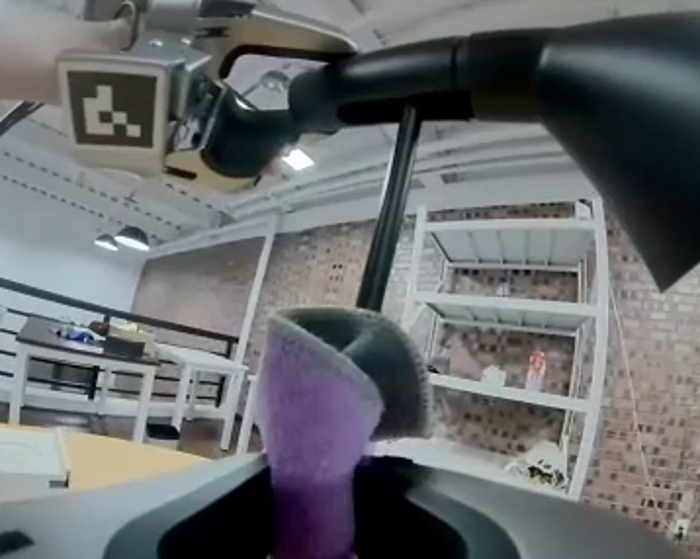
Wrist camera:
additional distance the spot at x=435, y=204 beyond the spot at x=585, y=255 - 0.96 metres.
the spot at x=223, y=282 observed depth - 3.92 metres.
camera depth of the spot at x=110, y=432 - 1.64 metres.
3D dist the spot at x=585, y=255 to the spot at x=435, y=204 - 1.27 metres.
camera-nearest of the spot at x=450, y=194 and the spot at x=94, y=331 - The spot at x=94, y=331.
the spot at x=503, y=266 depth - 1.98 metres.
